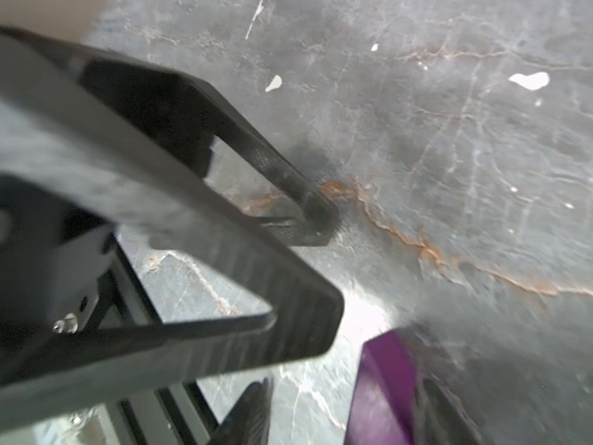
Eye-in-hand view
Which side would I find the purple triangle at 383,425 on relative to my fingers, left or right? right
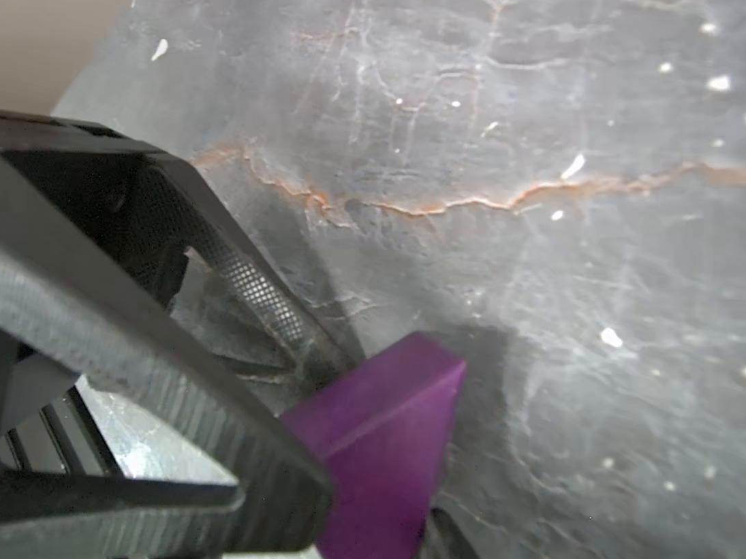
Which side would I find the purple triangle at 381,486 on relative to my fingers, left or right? right
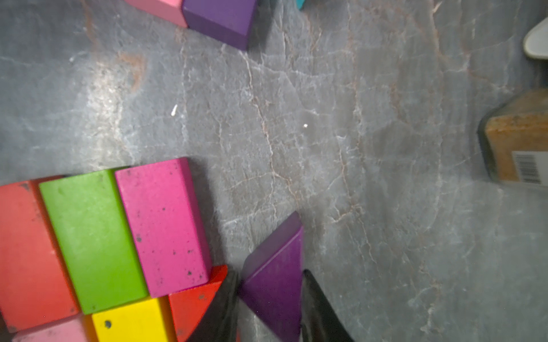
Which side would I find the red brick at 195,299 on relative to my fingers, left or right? left
